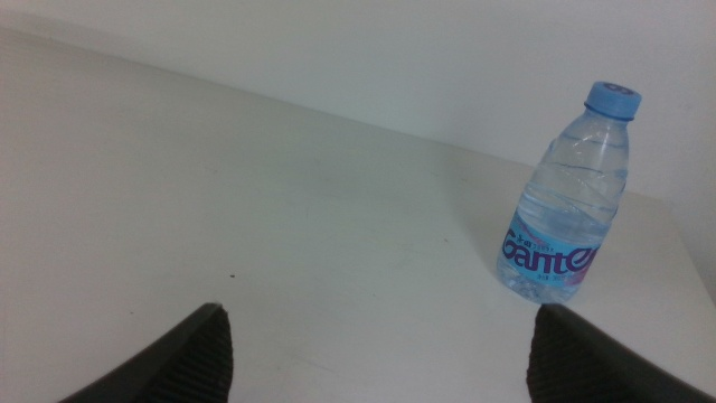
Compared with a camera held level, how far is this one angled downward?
31 degrees
